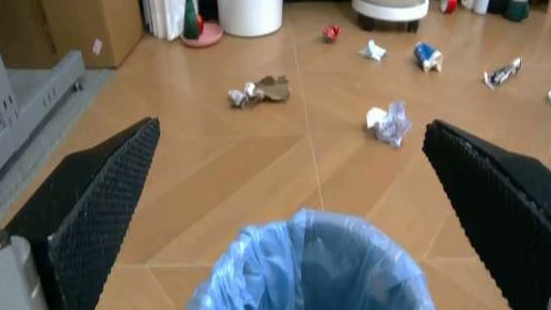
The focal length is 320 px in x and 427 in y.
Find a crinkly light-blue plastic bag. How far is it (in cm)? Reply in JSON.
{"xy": [313, 275], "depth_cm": 43.8}
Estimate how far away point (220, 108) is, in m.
1.11
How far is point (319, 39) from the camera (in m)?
1.58
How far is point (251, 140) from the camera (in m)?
0.98
